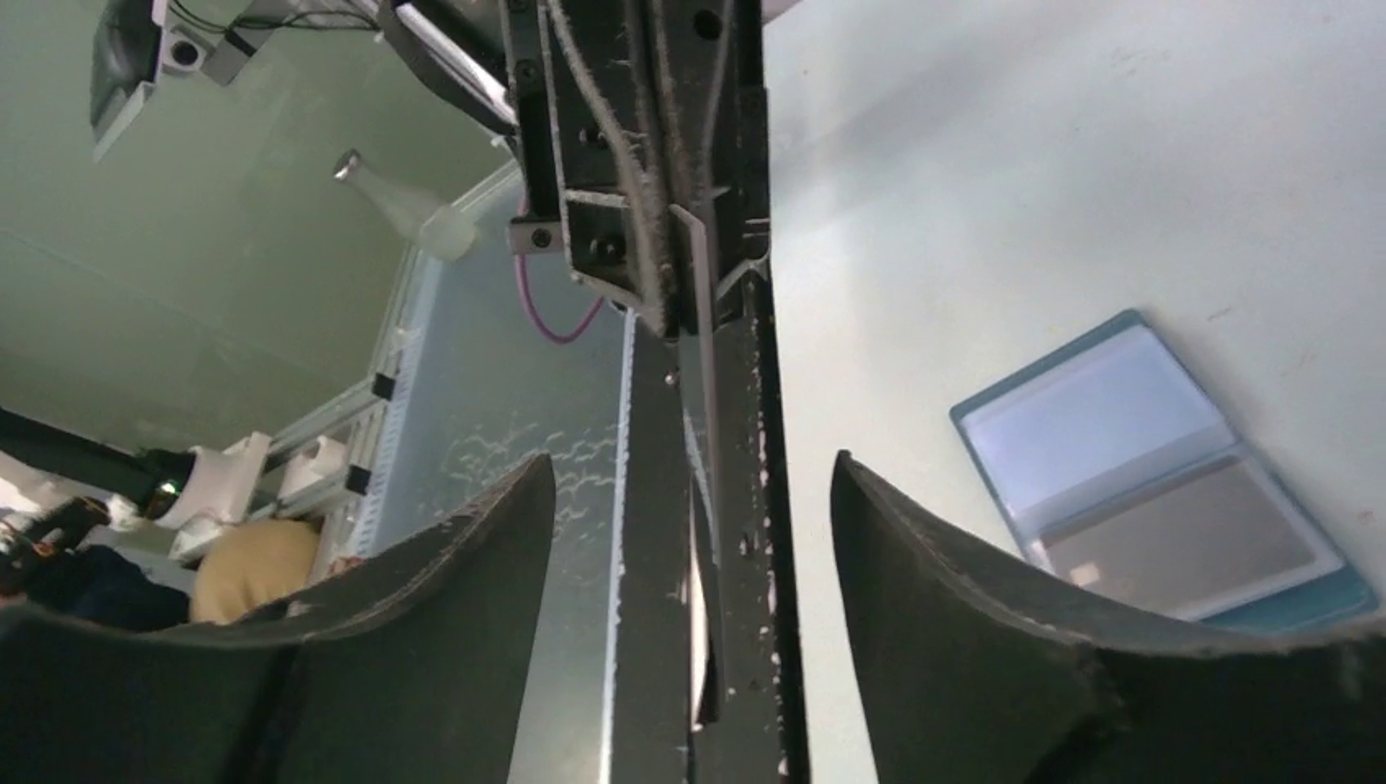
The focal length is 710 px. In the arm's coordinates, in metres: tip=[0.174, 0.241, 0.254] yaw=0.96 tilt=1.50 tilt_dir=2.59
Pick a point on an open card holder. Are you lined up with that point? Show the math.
Open card holder: at (1087, 417)
Going straight down, the gripper lands at: (1005, 675)
Error right in the picture: about 0.066 m
Error up in the picture: about 0.106 m
Picture right, in the arm's axes = (cos(yaw), sin(yaw)) = (cos(0.96), sin(0.96)) = (0.574, 0.819)
Picture up, in the arm's axes = (-sin(yaw), cos(yaw)) = (-0.819, 0.574)
Move = error right * picture right + error up * picture up = 0.066 * (0.574, 0.819) + 0.106 * (-0.819, 0.574) = (-0.049, 0.115) m
New position = tip + move = (0.174, 0.241) + (-0.049, 0.115) = (0.125, 0.356) m
Length of the move = sqrt((-0.049)^2 + 0.115^2) = 0.125 m
Lined up (within 0.02 m)? 0.125 >= 0.02, so no
